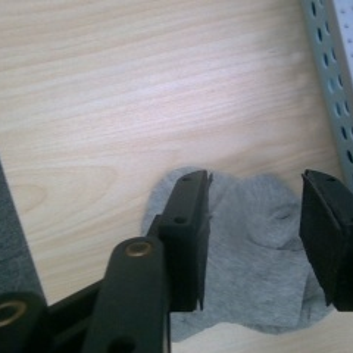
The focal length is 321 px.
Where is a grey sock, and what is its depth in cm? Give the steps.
Pixel: (259, 249)
Edge pixels: (239, 179), (252, 328)
Size in the image = √((252 − 239)² + (328 − 179)²) = 150 px
Actual size ≈ 10.5 cm
Depth = focal length × actual size / size in the image = 321 × 10.5 / 150 = 22.5 cm
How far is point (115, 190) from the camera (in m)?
0.21
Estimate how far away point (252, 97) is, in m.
0.21
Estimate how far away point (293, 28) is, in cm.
20.9
